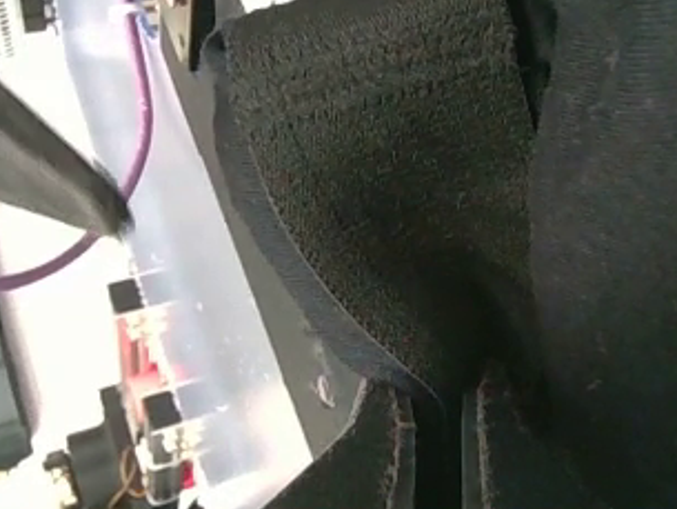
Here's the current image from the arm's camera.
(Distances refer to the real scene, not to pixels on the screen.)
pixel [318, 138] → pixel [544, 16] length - 3 cm
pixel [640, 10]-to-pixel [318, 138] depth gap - 3 cm
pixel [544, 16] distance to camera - 11 cm
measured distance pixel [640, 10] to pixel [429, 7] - 3 cm
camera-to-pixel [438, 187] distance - 12 cm
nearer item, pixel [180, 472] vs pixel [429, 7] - pixel [429, 7]
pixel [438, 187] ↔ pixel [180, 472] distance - 82 cm
